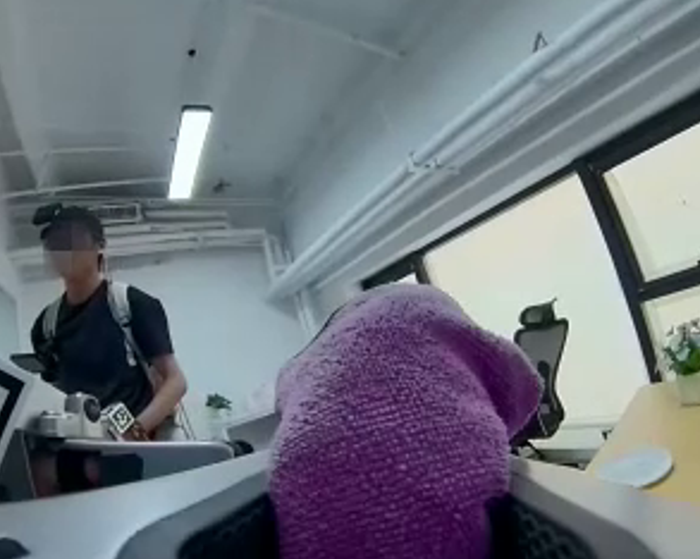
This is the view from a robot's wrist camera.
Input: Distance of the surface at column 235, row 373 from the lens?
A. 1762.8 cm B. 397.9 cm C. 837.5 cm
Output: B. 397.9 cm
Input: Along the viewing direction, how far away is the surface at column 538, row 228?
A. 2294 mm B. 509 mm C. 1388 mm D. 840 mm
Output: A. 2294 mm
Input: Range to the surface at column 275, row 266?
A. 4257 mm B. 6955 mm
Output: A. 4257 mm
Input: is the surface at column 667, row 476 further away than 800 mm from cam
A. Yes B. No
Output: B. No
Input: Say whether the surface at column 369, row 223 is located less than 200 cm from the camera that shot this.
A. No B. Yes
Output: A. No
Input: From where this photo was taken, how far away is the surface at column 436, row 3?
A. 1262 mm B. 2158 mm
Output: B. 2158 mm
